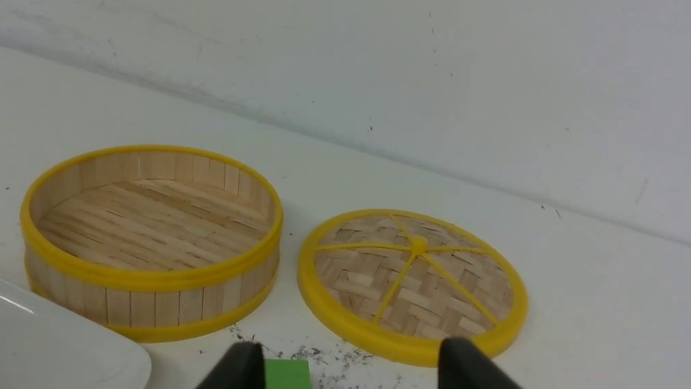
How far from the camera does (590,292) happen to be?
0.645 meters

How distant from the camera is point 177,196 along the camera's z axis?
0.630 metres

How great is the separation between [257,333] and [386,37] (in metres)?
0.419

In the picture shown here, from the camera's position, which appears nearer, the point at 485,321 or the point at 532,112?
the point at 485,321

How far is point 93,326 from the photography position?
462 mm

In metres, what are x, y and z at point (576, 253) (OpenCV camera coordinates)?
(0.260, 0.067, 0.707)

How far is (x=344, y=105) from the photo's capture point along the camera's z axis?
833 millimetres

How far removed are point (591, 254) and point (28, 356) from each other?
1.894 feet

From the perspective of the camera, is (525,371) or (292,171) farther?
(292,171)

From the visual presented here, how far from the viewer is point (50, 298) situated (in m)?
0.490

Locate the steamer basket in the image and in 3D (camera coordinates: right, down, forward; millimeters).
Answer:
(148, 241), at (-180, 43, 558)

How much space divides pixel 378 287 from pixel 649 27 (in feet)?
1.320

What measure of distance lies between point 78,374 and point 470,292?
0.334 metres

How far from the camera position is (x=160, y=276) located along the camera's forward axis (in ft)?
1.507

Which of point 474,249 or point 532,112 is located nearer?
point 474,249

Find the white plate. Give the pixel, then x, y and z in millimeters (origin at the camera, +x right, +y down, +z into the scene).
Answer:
(11,350), at (-249, 116, 451)

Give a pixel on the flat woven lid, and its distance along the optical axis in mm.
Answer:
(414, 283), 557 mm

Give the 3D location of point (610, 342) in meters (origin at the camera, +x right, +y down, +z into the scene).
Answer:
(0.244, 0.137, 0.577)

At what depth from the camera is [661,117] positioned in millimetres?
705

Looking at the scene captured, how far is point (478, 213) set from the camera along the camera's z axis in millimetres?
752
